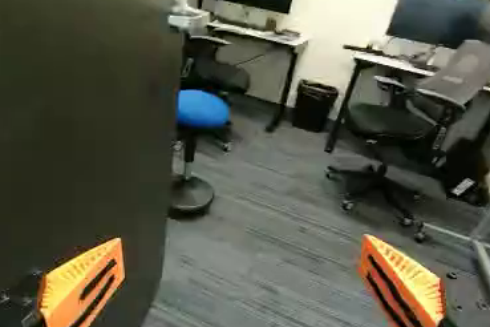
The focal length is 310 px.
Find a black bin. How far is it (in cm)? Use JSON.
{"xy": [316, 97], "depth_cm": 286.0}
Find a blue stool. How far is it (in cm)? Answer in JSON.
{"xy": [203, 113], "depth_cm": 135.0}
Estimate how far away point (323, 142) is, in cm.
282.2
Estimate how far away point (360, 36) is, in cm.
274.5
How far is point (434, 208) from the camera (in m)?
2.130
